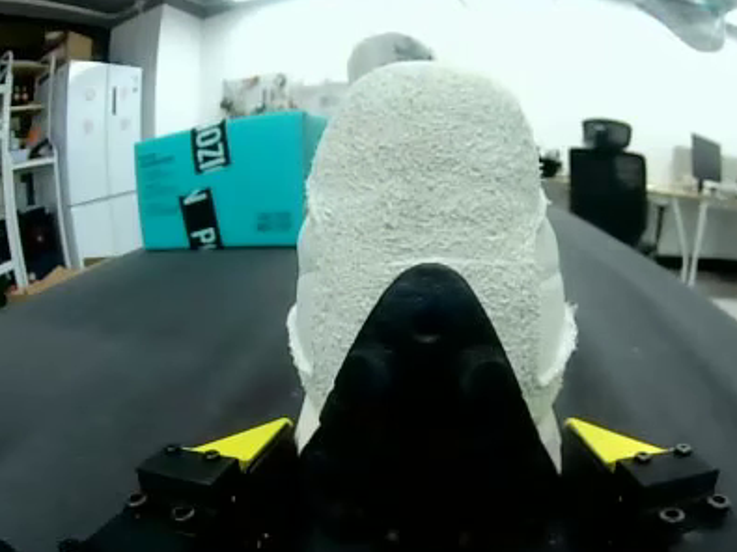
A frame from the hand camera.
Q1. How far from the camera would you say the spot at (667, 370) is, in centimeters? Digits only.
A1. 15.3

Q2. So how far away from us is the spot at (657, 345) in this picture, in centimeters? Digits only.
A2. 17.7

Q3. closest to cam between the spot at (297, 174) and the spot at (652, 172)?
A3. spot at (297, 174)

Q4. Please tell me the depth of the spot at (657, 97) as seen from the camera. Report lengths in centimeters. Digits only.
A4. 240.0

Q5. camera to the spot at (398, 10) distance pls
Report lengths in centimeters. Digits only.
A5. 278.9

